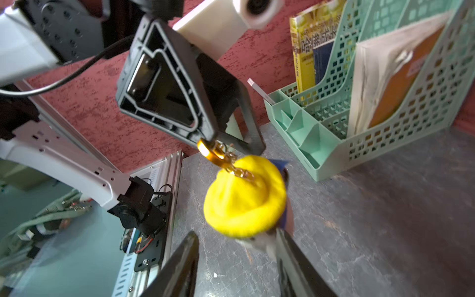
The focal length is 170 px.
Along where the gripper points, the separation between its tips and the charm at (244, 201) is 0.6 in.
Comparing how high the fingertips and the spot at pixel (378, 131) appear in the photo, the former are lower.
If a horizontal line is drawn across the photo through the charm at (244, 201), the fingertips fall below it.
